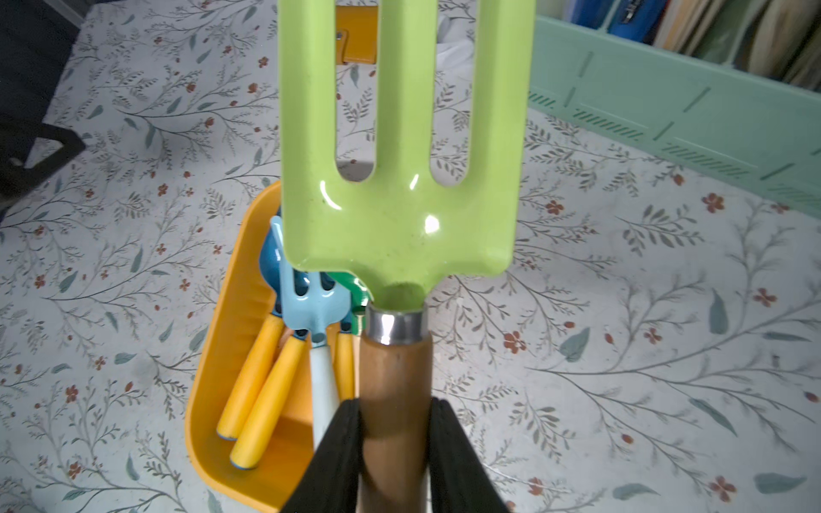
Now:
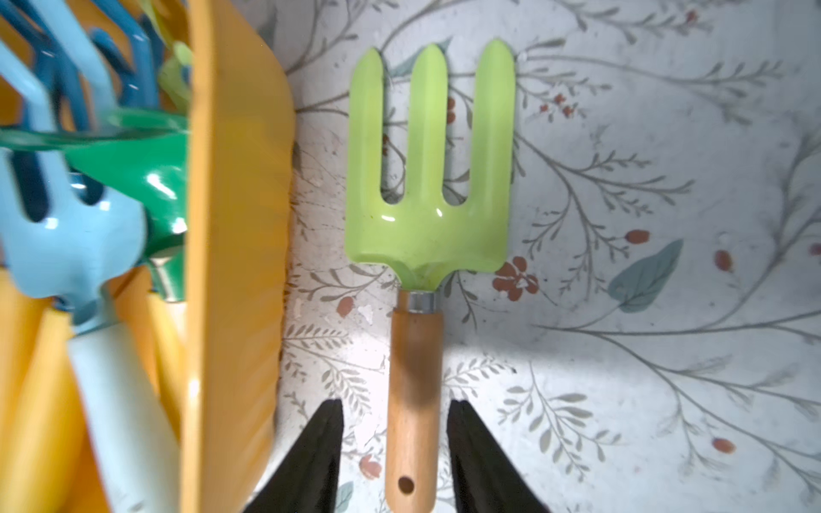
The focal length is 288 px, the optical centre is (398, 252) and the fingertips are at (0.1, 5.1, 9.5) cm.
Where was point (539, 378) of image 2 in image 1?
[530, 397]
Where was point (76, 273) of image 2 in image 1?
[312, 320]
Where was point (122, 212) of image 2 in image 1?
[340, 294]
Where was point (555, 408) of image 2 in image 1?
[540, 415]
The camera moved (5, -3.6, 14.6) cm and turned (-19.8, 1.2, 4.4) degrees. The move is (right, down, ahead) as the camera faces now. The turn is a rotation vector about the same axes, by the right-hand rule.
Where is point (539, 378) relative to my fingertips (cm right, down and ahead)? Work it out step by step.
Same point in image 1: (530, 397)
Lens distortion: small
With the camera's turn undone = (530, 397) rotated by (19.8, -1.2, -4.4) degrees = (517, 277)
Shift in y = 277 - 378 = -101 px
Pixels from centre = 277 - 252 = 25 px
Depth = (focal length · move down - pixels from centre · move ahead) / shift = (288 · (-3.6) - 25 · 14.6) / (-101) = (-1036.8 - 365) / (-101) = -1401.8 / (-101) = 13.9 cm
Right of the camera ≈ 6.8 cm
Down from the camera ≈ 5.7 cm
Offset = (right, down, depth) - fingertips = (6.8, 5.7, 13.9) - (0.1, 5.1, 9.5) = (6.7, 0.6, 4.4) cm
Between the fingers? no
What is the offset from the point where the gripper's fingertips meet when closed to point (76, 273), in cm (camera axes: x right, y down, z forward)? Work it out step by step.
Same point in image 1: (312, 320)
Lens distortion: small
With the camera's turn undone = (312, 320) rotated by (19.8, -1.2, -4.4) degrees = (309, 226)
Shift in x = 309 - 76 = 233 px
Pixels from centre = 309 - 398 = -89 px
Depth = (focal length · move right - pixels from centre · move ahead) / shift = (288 · 5 - (-89) · 14.6) / 233 = (1440 - (-1299.4)) / 233 = 2739.4 / 233 = 11.8 cm
Right of the camera = (x - centre x) · depth / focal length = (76 - 398) · 11.8 / 288 = -13.2 cm
Down from the camera = (y - centre y) · depth / focal length = (273 - 252) · 11.8 / 288 = 0.9 cm
Offset = (right, down, depth) - fingertips = (-13.2, 0.9, 11.8) - (0.1, 5.1, 9.5) = (-13.3, -4.2, 2.3) cm
Between the fingers? no
